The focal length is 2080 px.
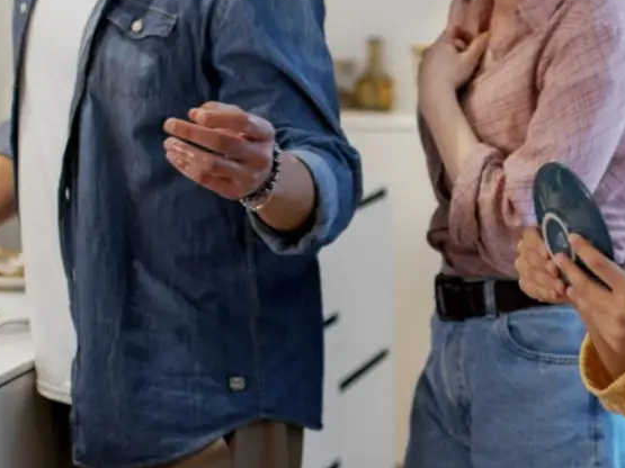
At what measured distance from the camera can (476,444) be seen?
232 cm

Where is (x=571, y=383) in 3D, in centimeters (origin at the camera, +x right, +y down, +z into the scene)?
(28, 16, 226)

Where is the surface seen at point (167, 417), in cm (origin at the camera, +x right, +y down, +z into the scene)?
(-15, 19, 224)

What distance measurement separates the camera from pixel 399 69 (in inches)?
181

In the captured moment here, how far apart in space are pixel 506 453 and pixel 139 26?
0.61 m

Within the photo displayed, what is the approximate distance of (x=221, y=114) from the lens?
2052 mm

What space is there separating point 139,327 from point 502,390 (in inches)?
15.7

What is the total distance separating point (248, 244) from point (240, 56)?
0.66ft

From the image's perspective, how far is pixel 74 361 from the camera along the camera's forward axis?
228cm

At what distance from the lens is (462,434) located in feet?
7.78

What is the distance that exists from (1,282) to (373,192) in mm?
779

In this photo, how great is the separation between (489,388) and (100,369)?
0.42 m

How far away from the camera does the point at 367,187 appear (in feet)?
11.8

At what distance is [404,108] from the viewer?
15.0 ft

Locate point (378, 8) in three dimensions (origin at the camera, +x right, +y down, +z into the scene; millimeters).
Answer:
(148, -502, 4621)

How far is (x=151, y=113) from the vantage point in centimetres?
221

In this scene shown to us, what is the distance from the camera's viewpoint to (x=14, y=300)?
280 cm

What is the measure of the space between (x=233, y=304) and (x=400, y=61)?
2404 mm
